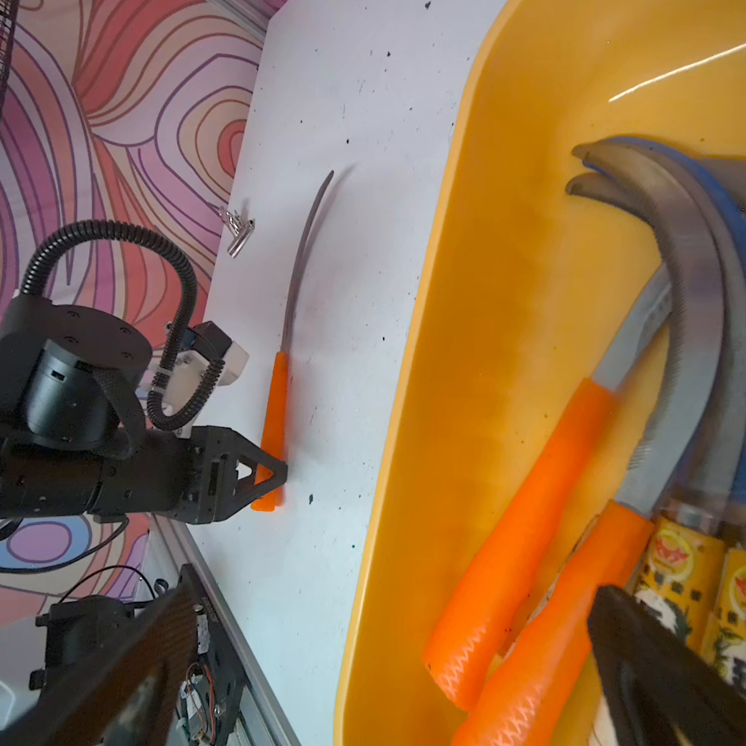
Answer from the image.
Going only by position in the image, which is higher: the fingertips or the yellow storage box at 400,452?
the yellow storage box at 400,452
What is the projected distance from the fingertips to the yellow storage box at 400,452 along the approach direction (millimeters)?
90 millimeters
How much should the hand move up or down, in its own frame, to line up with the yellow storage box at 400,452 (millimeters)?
down by 26 millimeters
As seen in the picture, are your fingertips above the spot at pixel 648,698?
yes
